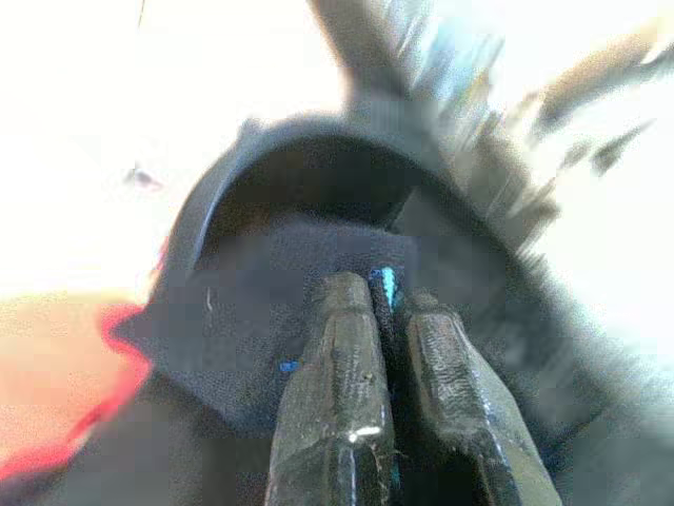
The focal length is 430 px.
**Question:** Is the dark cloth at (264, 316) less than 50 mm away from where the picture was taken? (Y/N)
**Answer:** N.

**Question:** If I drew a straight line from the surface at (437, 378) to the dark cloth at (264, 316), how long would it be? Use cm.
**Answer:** 6.7 cm.

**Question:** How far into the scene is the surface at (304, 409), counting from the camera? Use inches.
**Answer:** 2.4 in.

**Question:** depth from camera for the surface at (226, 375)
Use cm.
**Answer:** 10.9 cm.

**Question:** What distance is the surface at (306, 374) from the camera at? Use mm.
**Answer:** 65 mm.

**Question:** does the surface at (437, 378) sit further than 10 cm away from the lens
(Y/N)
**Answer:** N.

